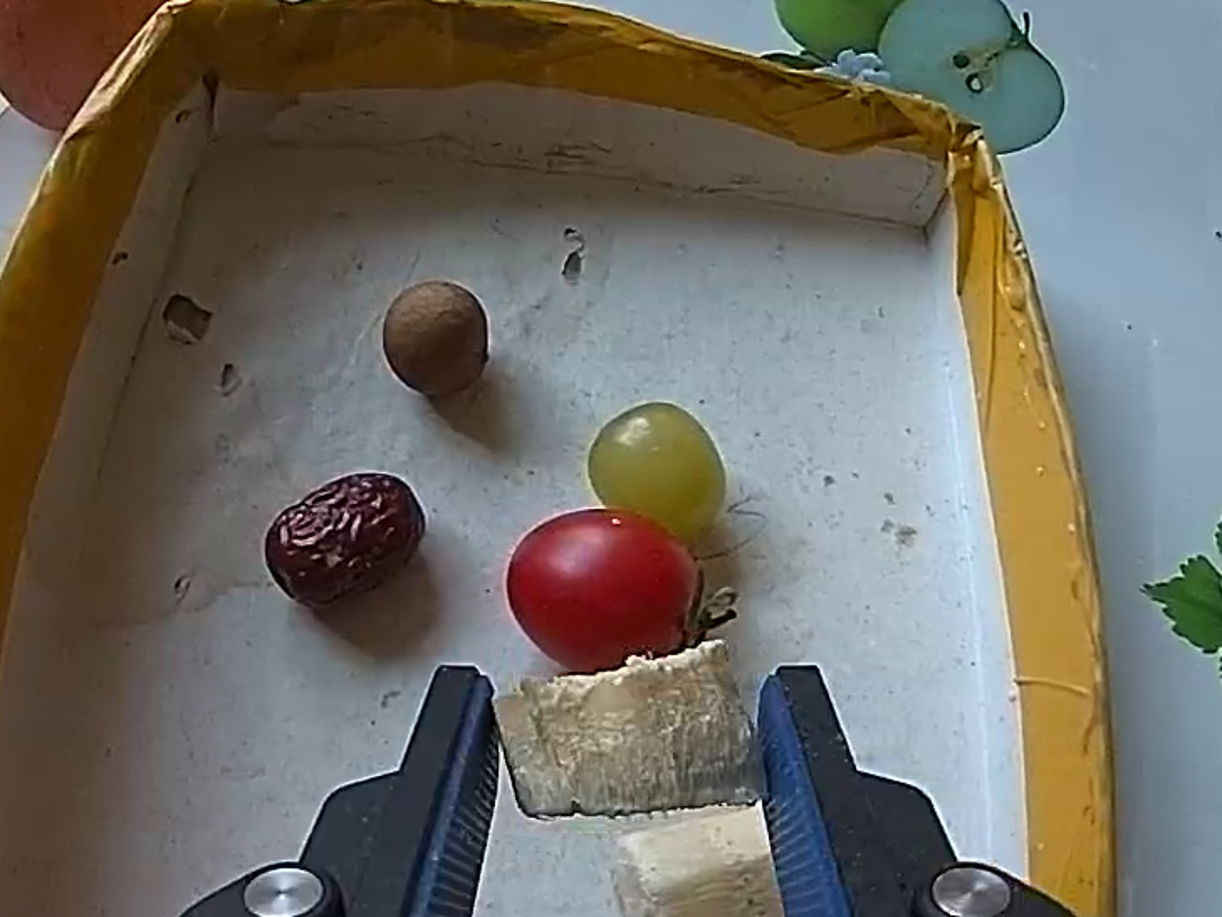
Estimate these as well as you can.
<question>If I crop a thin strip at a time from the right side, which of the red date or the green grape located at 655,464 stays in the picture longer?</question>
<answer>the red date</answer>
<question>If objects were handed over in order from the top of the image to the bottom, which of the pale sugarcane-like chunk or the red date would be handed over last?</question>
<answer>the pale sugarcane-like chunk</answer>
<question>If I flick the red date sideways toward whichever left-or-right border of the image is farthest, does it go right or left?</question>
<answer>right</answer>
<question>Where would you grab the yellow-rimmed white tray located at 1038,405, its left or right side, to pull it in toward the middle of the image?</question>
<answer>left</answer>
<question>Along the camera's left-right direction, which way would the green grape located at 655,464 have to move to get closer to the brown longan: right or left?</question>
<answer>left</answer>
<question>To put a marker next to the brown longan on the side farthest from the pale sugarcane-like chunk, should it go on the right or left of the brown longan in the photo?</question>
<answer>left</answer>
